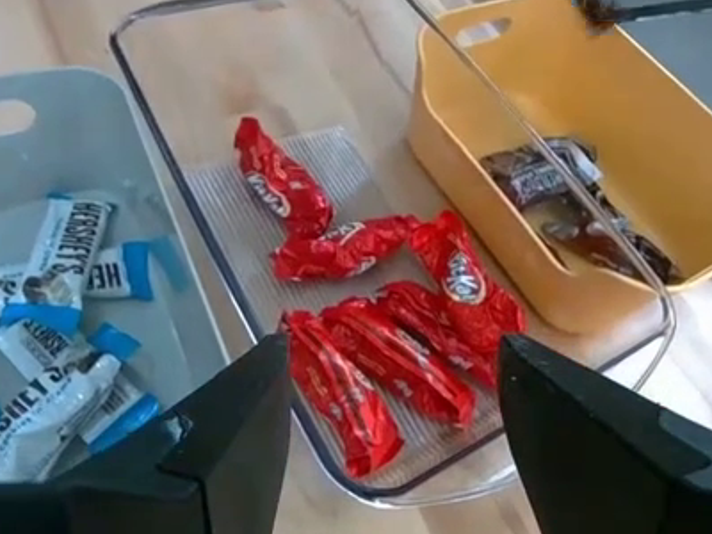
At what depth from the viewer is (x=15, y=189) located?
29.2 centimetres

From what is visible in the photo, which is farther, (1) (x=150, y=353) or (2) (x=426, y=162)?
(2) (x=426, y=162)

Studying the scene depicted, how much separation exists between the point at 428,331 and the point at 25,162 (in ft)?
0.708

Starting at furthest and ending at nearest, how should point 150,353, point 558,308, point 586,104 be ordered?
point 586,104 > point 558,308 > point 150,353

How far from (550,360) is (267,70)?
35.4 centimetres

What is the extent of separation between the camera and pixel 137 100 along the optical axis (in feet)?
0.814

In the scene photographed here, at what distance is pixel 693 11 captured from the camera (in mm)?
2271

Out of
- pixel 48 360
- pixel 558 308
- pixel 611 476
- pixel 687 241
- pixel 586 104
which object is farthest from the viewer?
pixel 586 104

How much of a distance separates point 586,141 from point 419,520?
0.279 meters

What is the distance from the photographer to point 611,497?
0.071 m

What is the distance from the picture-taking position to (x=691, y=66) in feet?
6.763

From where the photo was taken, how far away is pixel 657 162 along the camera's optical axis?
14.40 inches

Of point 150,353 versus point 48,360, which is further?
point 150,353

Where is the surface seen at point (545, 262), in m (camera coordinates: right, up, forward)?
(0.097, 0.002, 0.297)

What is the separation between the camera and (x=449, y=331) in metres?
0.288

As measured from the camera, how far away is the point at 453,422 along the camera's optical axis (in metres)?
0.276

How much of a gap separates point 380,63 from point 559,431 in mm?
383

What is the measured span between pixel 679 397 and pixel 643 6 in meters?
2.370

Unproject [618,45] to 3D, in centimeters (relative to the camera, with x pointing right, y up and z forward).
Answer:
(16.6, 14.0, 36.4)

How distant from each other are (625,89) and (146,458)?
388 mm

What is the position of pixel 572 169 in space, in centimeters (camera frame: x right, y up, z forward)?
(13.5, 6.1, 36.3)

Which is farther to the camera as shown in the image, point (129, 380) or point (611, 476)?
point (129, 380)

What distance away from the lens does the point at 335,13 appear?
0.448 m
